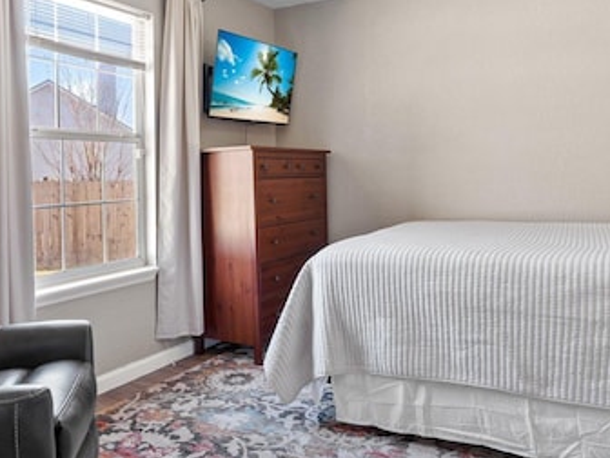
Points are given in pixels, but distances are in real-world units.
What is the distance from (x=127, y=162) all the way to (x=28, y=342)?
4.95 feet

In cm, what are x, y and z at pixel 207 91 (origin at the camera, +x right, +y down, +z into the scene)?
(-69, -97, 372)

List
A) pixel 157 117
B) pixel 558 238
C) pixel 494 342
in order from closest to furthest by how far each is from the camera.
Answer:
pixel 494 342 < pixel 558 238 < pixel 157 117

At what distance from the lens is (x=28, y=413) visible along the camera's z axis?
1310 mm

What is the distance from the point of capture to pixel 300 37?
439 cm

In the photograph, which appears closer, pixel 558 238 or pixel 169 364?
pixel 558 238

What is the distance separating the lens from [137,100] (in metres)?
3.23

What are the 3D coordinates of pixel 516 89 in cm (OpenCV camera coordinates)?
(143, -96, 371)

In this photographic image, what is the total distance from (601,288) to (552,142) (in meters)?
1.86

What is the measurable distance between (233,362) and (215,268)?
616mm

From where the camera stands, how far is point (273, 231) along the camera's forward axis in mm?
3603

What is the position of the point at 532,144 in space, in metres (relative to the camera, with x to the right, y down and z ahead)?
(1.52, -0.58, 3.71)

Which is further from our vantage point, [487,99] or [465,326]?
[487,99]

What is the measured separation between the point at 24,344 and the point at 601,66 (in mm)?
3579

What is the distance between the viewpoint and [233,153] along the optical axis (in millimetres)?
3455

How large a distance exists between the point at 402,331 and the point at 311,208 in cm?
186

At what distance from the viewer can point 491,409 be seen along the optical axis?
91.5 inches

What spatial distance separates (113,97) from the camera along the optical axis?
3085 millimetres

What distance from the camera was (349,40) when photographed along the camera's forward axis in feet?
13.8

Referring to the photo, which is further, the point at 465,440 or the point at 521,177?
the point at 521,177

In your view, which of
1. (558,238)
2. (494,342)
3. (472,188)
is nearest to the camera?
(494,342)

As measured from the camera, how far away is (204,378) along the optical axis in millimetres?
3194

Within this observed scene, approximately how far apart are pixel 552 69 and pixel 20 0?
320cm
